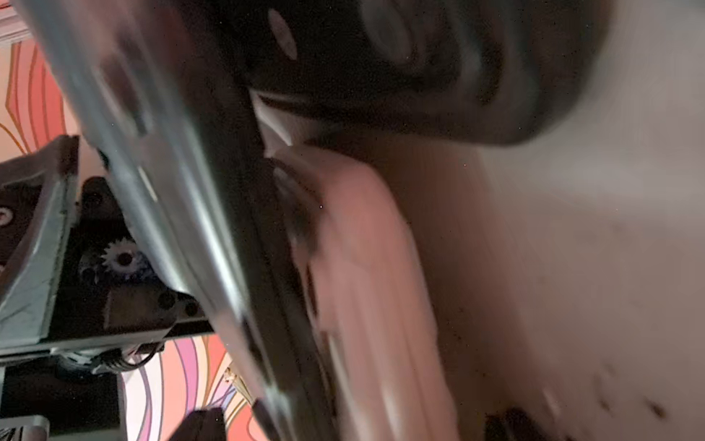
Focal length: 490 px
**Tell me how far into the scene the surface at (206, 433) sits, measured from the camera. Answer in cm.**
I'd say 9.2 centimetres.

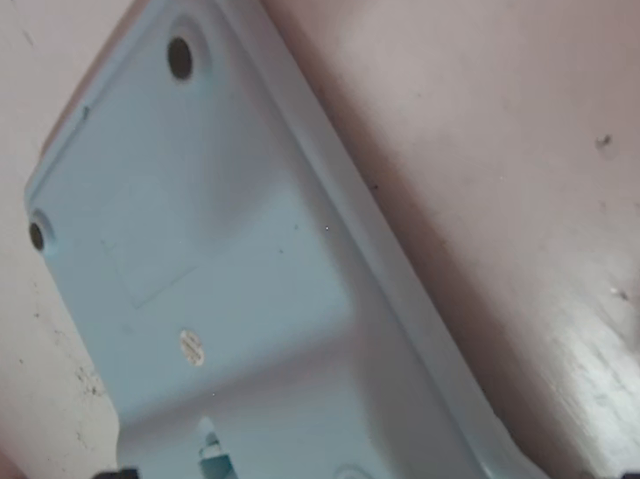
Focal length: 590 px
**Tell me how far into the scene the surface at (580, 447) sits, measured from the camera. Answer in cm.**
I'd say 12.5 centimetres.

